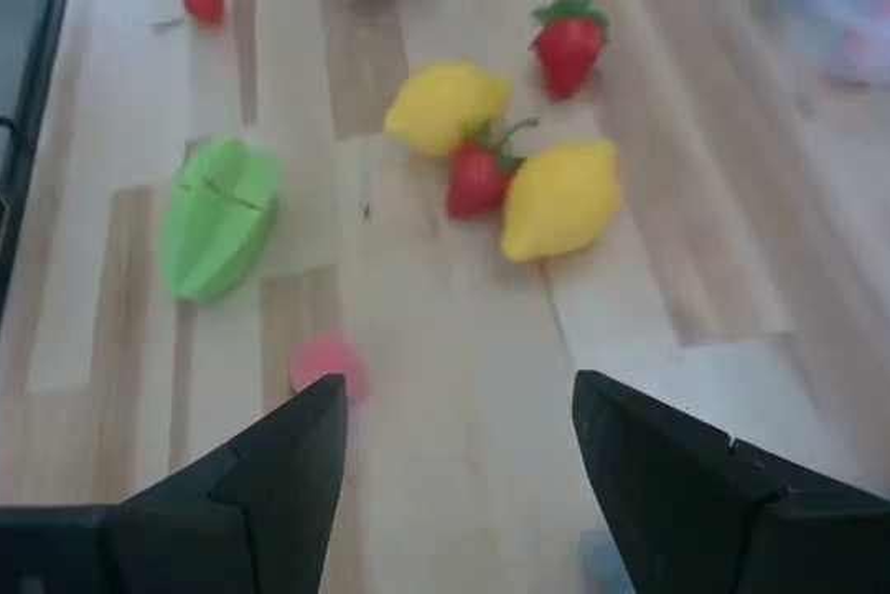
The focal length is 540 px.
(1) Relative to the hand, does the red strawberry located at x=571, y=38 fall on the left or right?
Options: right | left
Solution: right
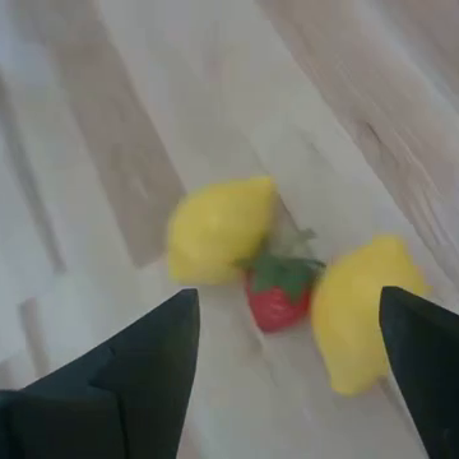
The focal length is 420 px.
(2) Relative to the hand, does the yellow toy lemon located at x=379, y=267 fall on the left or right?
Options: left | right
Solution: right
